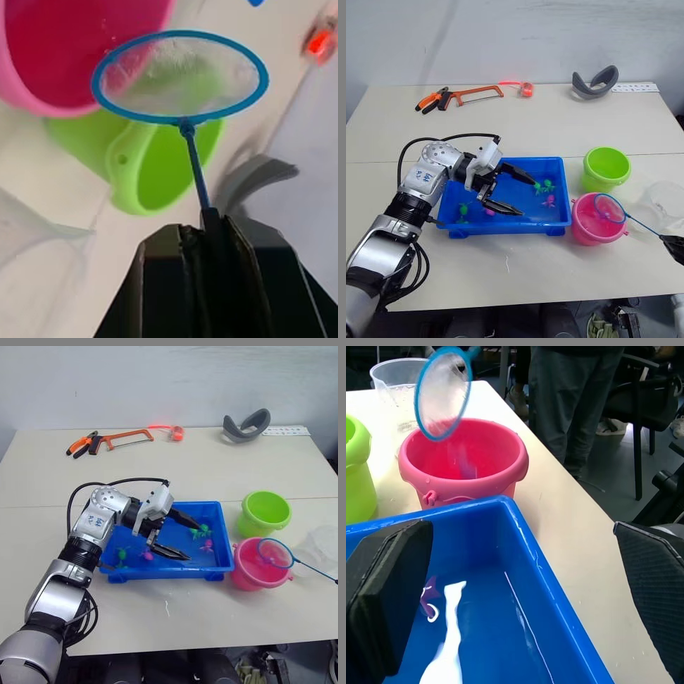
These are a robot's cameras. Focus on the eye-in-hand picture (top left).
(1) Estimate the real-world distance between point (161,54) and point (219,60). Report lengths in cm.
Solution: approximately 2.5 cm
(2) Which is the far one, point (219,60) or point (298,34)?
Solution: point (298,34)
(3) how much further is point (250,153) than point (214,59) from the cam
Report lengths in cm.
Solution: approximately 48.3 cm
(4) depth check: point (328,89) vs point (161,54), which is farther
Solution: point (328,89)
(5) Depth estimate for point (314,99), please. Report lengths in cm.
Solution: approximately 78.2 cm
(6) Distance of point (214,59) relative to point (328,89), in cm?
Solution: approximately 60.6 cm
